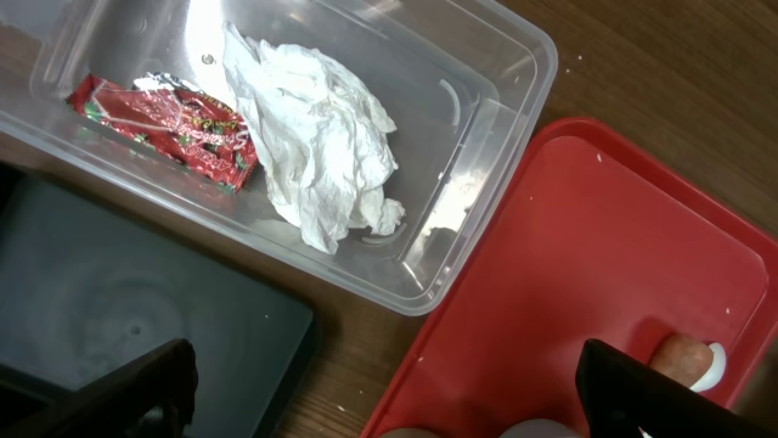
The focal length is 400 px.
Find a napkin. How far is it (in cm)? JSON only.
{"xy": [316, 134], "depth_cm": 26.4}
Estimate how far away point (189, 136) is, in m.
0.295
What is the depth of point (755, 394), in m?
0.388
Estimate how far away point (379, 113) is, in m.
0.303
